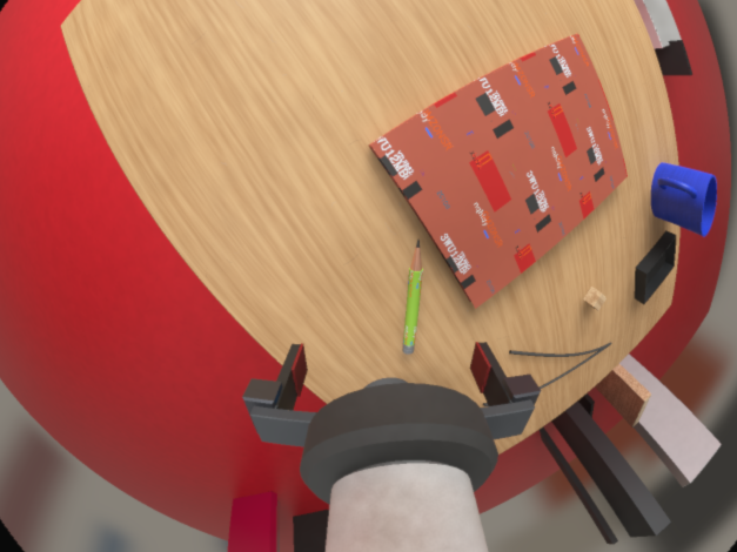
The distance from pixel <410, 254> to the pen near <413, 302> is 39 millimeters.
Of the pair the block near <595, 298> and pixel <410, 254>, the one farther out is the block near <595, 298>.
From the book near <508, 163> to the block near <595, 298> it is 211 millimeters.
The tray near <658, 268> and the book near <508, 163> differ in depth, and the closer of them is the book.
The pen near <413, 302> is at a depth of 223 millimeters.
